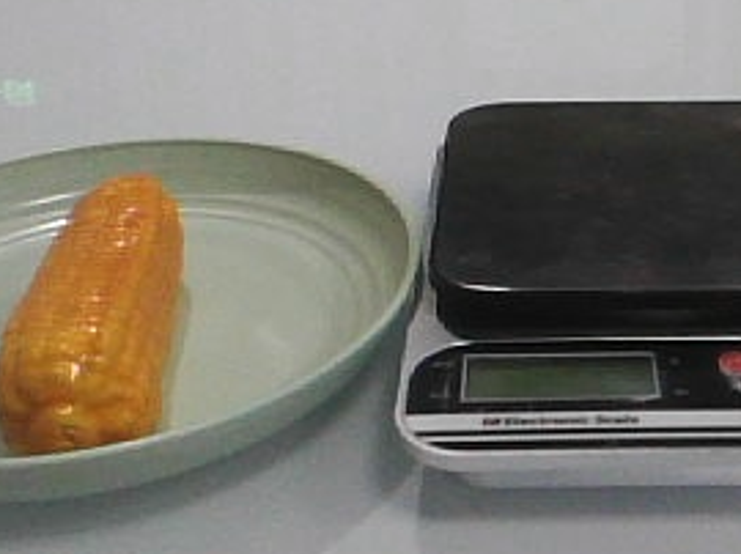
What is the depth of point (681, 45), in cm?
71.0
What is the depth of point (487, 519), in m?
0.363
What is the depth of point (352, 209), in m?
0.480
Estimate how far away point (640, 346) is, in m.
0.388
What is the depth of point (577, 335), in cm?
39.5
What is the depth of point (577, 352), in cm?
39.0
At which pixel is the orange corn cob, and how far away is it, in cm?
(89, 344), 35.1 cm
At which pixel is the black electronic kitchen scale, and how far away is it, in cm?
(646, 292), 39.4 cm
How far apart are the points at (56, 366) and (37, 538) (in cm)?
5.0
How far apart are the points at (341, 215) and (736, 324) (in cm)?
16.1
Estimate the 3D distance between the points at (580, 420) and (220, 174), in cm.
20.9
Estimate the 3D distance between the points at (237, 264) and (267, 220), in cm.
2.8
